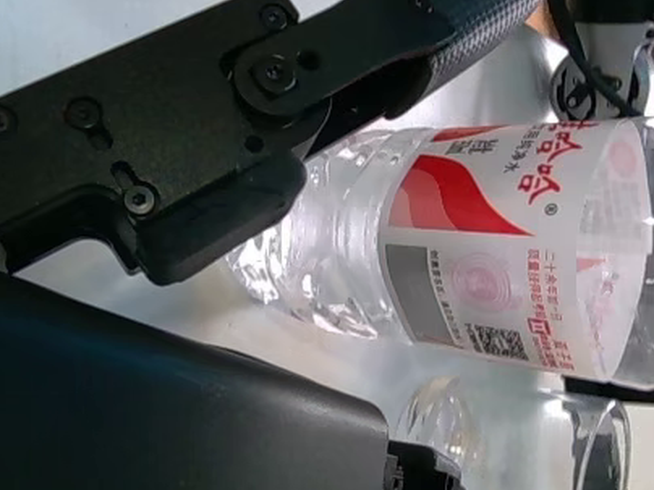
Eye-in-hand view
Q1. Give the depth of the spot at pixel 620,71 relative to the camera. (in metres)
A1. It's 0.347 metres away.

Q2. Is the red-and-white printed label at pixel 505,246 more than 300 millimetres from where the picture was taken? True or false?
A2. False.

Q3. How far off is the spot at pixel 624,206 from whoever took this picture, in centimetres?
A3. Close to 13.4 centimetres.

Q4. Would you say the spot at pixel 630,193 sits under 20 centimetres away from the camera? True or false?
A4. True.

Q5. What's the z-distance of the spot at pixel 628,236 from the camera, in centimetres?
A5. 13.3 centimetres or so.

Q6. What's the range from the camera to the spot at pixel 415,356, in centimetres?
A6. I'd say 26.8 centimetres.

